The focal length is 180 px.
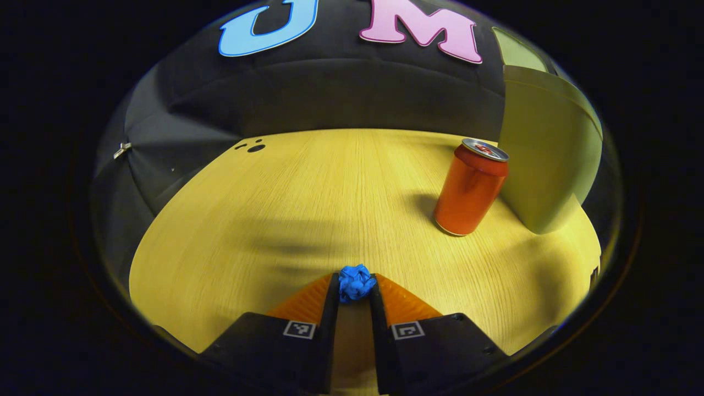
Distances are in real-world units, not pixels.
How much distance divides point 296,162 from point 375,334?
353 millimetres

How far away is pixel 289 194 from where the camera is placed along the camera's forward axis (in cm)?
25.8

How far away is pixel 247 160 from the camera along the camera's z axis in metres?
0.37

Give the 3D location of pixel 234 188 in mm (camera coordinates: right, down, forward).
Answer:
(-225, -33, 279)

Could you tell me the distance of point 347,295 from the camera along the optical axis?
0.12 metres

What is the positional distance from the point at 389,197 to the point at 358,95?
0.35 meters

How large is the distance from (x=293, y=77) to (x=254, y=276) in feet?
1.63

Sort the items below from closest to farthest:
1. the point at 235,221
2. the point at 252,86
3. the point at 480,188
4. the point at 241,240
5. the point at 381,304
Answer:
the point at 381,304, the point at 480,188, the point at 241,240, the point at 235,221, the point at 252,86

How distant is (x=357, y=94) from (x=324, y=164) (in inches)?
10.21

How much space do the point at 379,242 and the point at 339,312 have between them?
96mm

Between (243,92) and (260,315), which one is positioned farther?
(243,92)

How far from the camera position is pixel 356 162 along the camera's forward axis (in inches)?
13.36

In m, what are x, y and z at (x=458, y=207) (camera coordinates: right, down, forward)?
(0.114, 0.004, 0.166)

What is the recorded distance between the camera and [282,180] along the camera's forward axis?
0.29 metres

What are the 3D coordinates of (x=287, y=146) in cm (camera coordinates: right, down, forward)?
(-17.1, -17.0, 41.7)

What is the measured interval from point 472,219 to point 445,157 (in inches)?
10.43

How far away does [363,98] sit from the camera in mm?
397

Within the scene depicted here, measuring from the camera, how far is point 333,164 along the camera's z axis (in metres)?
0.33

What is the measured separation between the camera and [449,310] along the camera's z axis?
0.12 meters

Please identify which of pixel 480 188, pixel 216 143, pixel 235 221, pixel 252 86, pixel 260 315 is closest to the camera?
pixel 260 315

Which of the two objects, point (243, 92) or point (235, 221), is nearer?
point (235, 221)

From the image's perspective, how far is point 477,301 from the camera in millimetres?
119

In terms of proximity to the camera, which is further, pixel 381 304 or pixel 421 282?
pixel 421 282
